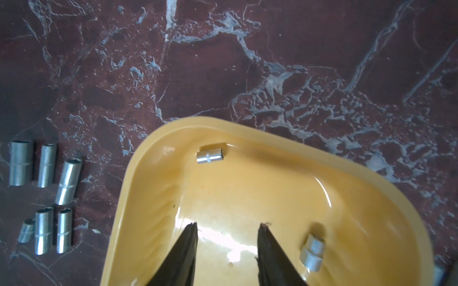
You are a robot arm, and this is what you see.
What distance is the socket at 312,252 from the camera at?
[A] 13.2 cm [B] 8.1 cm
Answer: [A]
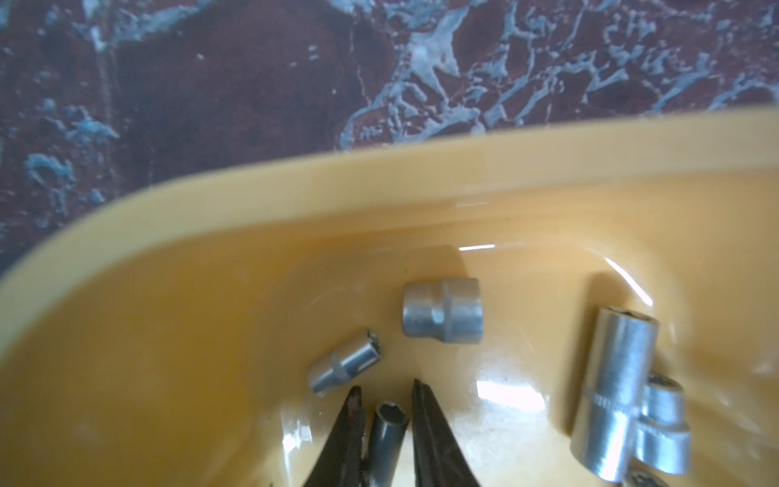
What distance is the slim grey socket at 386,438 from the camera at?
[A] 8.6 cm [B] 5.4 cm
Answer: [A]
